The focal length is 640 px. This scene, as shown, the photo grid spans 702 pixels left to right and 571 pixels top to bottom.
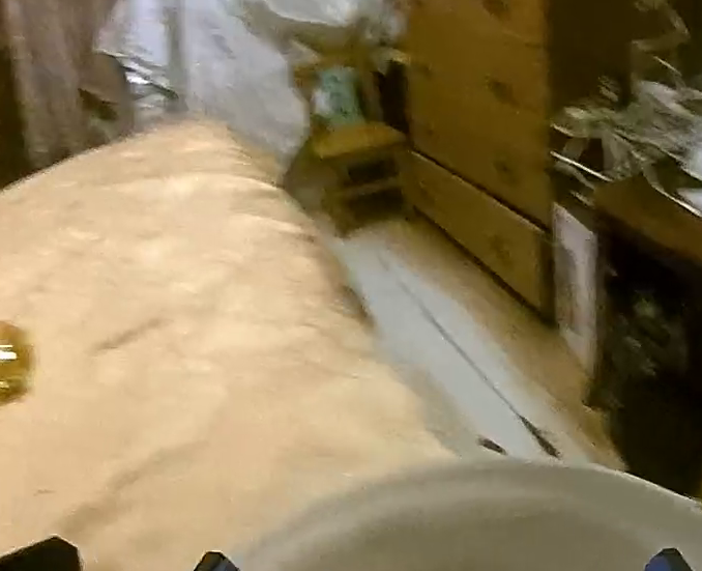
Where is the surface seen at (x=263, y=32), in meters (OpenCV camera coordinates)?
(-0.301, -0.823, 1.935)

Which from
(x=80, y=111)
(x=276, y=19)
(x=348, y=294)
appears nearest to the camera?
(x=348, y=294)

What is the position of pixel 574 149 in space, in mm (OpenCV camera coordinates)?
(368, -239, 1010)

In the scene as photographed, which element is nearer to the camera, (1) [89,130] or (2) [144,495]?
(2) [144,495]

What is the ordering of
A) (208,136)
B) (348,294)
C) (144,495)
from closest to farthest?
(144,495) < (348,294) < (208,136)

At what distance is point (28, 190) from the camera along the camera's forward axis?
1.29 metres

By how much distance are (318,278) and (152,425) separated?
21.3 centimetres

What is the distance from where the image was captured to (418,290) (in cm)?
162.8

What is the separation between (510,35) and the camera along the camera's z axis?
1162 mm

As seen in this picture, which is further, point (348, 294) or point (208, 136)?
point (208, 136)

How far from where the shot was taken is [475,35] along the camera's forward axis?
1310 millimetres

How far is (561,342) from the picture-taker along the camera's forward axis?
130.2cm

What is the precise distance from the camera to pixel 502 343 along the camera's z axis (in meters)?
1.35

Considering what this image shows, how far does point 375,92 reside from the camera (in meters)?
2.07

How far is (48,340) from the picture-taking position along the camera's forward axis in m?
0.56

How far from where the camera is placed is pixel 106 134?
8.271ft

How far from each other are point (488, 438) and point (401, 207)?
110.9 cm

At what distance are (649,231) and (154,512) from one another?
0.70 m

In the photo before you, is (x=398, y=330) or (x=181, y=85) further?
(x=181, y=85)

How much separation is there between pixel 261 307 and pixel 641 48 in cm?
88.2

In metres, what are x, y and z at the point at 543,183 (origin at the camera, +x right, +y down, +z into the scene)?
(0.373, -0.208, 1.206)

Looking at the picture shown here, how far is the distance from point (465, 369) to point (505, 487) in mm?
1061

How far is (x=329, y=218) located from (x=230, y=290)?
1.56 m
